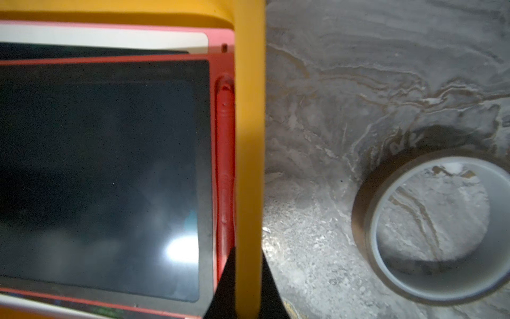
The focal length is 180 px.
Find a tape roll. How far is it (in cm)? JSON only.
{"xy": [457, 281], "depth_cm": 12.1}
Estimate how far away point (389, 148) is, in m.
0.115
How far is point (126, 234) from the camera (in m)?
0.122
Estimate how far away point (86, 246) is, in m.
0.127
